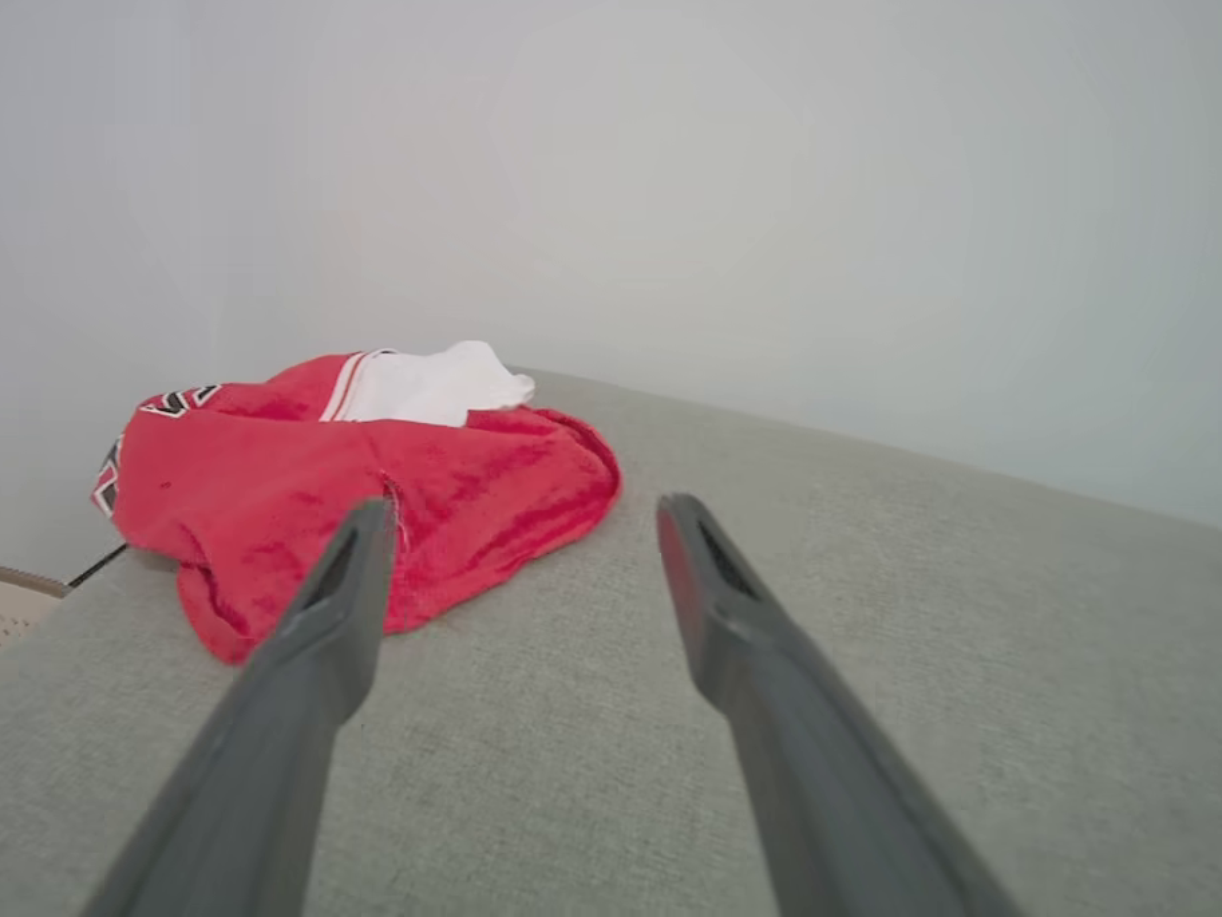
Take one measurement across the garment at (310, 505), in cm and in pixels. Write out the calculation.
True size ≈ 24.2 cm
Edge pixels: (136, 546), (602, 438)
Size in pixels = √((602 - 136)² + (546 - 438)²) = 478 px
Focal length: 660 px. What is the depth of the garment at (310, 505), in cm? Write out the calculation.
Depth = focal length × true size / size in pixels = 660 × 24.2 / 478 = 33.4 cm
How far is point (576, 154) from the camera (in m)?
0.600
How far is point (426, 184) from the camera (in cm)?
65.3
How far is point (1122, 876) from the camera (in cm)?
20.3
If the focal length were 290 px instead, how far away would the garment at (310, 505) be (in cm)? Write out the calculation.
Depth = focal length × true size / size in pixels = 290 × 24.2 / 478 = 14.7 cm
